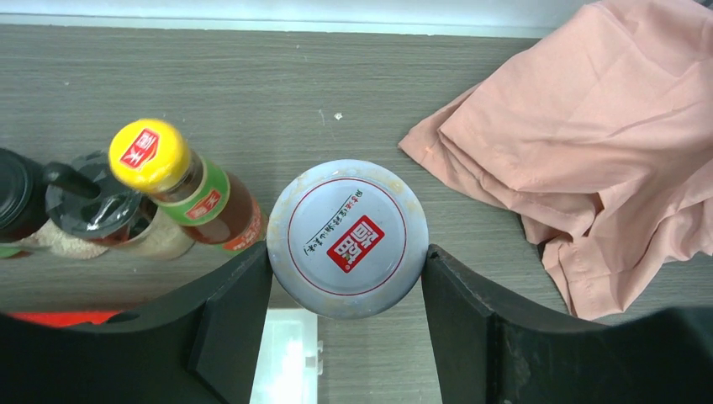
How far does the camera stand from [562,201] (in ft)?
1.035

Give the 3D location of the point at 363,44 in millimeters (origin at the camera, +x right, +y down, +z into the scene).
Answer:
(13, -181, 406)

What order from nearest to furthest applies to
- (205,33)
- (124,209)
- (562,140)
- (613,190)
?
(124,209)
(613,190)
(562,140)
(205,33)

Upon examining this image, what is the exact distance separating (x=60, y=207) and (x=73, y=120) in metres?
0.184

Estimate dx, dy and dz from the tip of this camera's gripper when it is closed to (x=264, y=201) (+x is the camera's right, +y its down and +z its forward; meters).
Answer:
(-0.082, -0.023, 0.203)

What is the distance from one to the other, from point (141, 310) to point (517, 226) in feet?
1.145

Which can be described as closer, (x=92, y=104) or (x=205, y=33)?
(x=92, y=104)

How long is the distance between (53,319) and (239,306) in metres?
0.222

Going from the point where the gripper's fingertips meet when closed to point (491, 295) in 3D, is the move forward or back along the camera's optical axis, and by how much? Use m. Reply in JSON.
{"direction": "back", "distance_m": 0.060}

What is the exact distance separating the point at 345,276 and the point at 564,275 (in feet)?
0.974

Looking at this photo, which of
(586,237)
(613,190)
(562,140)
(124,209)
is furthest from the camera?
(586,237)

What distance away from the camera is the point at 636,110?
316 millimetres

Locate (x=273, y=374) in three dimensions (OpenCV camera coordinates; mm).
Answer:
(-52, 112, 241)

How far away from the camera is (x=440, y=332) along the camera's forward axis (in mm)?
118

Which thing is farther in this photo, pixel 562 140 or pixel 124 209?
pixel 562 140

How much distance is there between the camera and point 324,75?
15.46 inches

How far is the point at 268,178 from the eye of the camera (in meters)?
0.359

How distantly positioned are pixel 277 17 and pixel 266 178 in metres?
0.194

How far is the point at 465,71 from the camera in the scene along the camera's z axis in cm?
40.3

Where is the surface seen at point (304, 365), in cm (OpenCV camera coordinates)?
(-3.2, 10.7, 24.4)

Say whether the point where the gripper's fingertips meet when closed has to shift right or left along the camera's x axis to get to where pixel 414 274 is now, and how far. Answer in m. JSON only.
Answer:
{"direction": "right", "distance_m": 0.026}

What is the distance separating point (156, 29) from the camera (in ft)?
1.304

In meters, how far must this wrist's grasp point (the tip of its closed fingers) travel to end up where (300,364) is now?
0.133

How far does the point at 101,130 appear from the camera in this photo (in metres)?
0.363

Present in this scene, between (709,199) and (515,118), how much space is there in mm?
152

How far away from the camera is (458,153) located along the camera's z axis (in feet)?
1.127

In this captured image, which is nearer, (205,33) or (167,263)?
(167,263)
